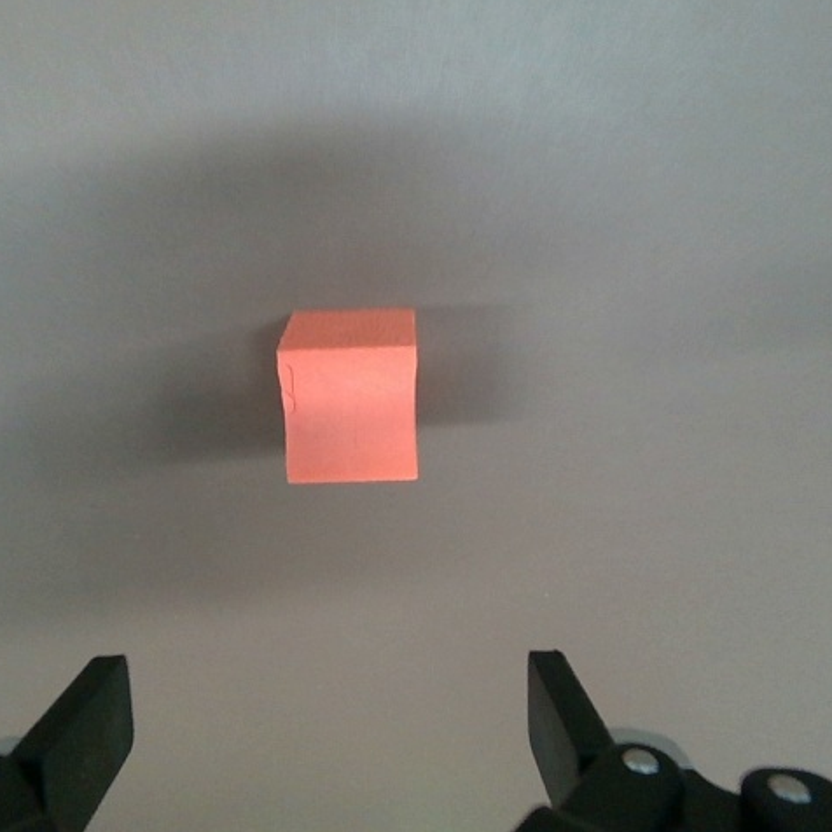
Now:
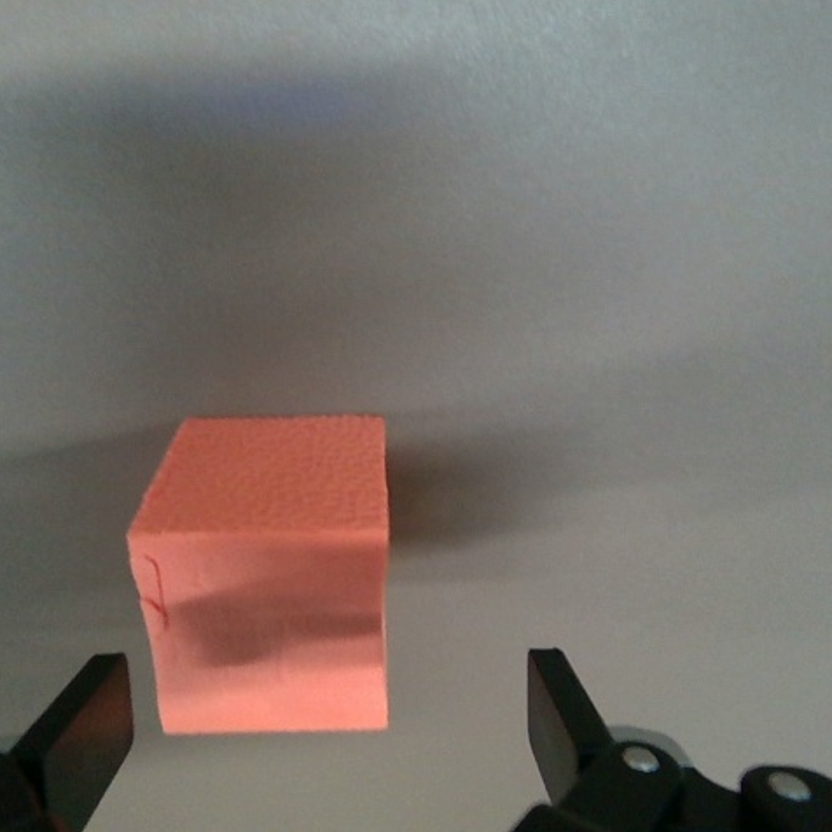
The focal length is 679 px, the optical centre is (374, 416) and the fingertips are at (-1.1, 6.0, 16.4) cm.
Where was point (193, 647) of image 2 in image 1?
[308, 422]
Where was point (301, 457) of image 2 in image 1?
[367, 323]
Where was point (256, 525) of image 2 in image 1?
[345, 346]
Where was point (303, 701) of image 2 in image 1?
[369, 458]
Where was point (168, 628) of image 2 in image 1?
[296, 409]
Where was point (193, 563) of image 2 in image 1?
[311, 368]
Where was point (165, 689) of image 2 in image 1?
[290, 450]
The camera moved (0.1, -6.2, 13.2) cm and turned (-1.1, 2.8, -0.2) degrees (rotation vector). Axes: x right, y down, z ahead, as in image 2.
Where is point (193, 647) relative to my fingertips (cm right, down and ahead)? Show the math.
Same point in image 1: (308, 422)
Lens distortion: small
With the camera's turn undone = (308, 422) rotated by (1.1, -2.8, 0.2) degrees = (274, 409)
Shift in y = 409 - 647 = -238 px
Pixels from centre = 409 - 416 = -7 px
Depth = (focal length * move down - pixels from centre * move ahead) / shift = (679 * (-6.2) - (-7) * 13.2) / (-238) = (-4209.8 - (-92.4)) / (-238) = -4117.4 / (-238) = 17.3 cm
Right of the camera = (x - centre x) * depth / focal length = (193 - 374) * 17.3 / 679 = -4.6 cm
Down from the camera = (y - centre y) * depth / focal length = (647 - 416) * 17.3 / 679 = 5.9 cm
From the fingertips = (right, down, depth) - fingertips = (-4.6, 5.9, 17.3) - (-1.1, 6.0, 16.4) = (-3.5, -0.1, 0.9) cm
Would closing now pinch that exact spot? maybe
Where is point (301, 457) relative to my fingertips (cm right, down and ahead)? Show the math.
Same point in image 1: (367, 323)
Lens distortion: small
With the camera's turn undone = (367, 323) rotated by (1.1, -2.8, 0.2) degrees = (334, 309)
Shift in y = 309 - 457 = -148 px
Pixels from centre = 309 - 416 = -107 px
Depth = (focal length * move down - pixels from centre * move ahead) / shift = (679 * (-6.2) - (-107) * 13.2) / (-148) = (-4209.8 - (-1412.4)) / (-148) = -2797.4 / (-148) = 18.9 cm
Right of the camera = (x - centre x) * depth / focal length = (301 - 374) * 18.9 / 679 = -2.0 cm
Down from the camera = (y - centre y) * depth / focal length = (457 - 416) * 18.9 / 679 = 1.1 cm
From the fingertips = (right, down, depth) - fingertips = (-2.0, 1.1, 18.9) - (-1.1, 6.0, 16.4) = (-0.9, -4.9, 2.5) cm
Would closing now pinch that exact spot? no
